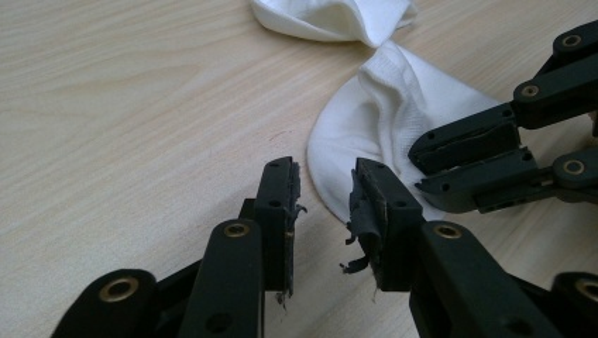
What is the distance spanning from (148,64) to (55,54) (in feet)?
0.150

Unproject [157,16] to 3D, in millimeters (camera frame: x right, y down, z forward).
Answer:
(-83, -90, 178)

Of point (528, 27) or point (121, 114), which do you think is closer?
point (121, 114)

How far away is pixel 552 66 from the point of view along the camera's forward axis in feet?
0.388

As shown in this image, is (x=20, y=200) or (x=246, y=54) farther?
(x=246, y=54)

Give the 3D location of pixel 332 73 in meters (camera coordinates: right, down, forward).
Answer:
(0.018, -0.054, 0.172)

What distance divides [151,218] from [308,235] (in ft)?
0.203

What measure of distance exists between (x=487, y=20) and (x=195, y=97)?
0.213 meters

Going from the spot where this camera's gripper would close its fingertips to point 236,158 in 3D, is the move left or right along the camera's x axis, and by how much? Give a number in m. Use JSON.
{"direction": "left", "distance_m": 0.038}

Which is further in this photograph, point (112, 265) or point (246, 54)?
point (246, 54)

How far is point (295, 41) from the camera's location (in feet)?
0.595

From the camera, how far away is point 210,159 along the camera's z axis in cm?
13.5

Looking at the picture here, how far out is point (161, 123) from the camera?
14.2 cm

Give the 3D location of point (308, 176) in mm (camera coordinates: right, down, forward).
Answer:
(4, 3, 138)

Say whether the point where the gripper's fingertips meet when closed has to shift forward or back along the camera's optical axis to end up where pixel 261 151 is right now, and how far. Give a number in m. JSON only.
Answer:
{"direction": "forward", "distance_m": 0.027}

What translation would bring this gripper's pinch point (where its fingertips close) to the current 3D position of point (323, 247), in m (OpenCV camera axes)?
(0.000, 0.024, 0.009)

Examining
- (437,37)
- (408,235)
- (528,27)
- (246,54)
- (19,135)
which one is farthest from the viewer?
(528,27)

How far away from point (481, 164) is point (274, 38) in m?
0.130

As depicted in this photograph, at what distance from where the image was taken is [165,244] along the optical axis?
115mm

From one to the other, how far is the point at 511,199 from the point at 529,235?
4.4cm

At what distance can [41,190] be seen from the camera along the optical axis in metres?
0.119

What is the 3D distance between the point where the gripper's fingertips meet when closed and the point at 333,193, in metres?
0.021

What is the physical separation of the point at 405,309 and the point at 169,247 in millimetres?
91

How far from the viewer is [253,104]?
154mm

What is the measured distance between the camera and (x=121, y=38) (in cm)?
16.5

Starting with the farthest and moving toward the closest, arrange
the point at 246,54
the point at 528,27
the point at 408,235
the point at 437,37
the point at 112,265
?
the point at 528,27 → the point at 437,37 → the point at 246,54 → the point at 112,265 → the point at 408,235

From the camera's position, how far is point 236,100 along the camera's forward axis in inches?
6.05
